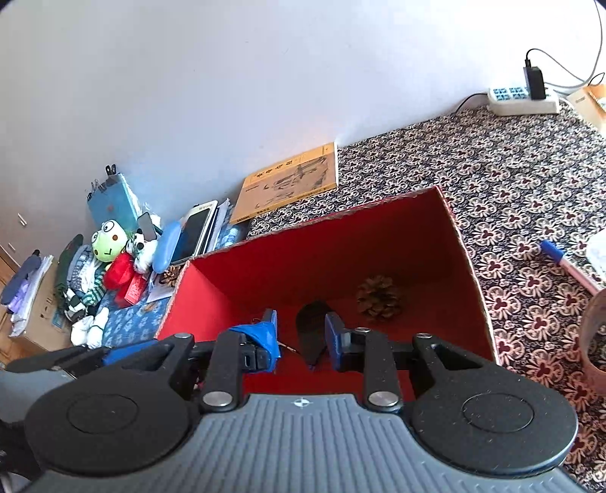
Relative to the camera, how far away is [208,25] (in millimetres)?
439

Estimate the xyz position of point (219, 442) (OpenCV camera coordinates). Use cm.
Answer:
(-1.6, 3.7, 4.2)

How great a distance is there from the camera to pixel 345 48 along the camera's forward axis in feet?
1.52

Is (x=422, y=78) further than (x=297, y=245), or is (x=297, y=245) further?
(x=422, y=78)

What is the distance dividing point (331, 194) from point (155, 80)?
514 mm

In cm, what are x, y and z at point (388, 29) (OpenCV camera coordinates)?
(17.0, -43.2, 41.8)

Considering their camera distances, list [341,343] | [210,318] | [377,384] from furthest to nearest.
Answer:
[210,318] > [341,343] > [377,384]

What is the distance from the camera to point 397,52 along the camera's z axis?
452 millimetres

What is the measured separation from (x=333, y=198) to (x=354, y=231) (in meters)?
0.25

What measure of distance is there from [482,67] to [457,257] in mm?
532

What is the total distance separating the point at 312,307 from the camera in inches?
13.04

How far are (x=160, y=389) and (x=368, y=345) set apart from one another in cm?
6.1

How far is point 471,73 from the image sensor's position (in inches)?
17.47

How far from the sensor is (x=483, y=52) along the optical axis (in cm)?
40.0

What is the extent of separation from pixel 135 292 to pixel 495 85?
3.302 ft

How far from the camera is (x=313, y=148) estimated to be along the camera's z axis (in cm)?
63.9

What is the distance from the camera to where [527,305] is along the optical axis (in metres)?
0.22

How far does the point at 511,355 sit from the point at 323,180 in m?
0.43

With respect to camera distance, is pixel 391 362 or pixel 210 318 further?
pixel 210 318

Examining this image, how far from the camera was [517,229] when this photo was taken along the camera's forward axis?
0.28 m

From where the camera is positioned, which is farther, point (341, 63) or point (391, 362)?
point (341, 63)

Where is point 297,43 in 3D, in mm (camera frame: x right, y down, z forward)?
(-12, -415, 466)

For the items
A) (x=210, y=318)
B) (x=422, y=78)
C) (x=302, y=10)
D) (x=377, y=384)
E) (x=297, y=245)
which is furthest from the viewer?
(x=422, y=78)
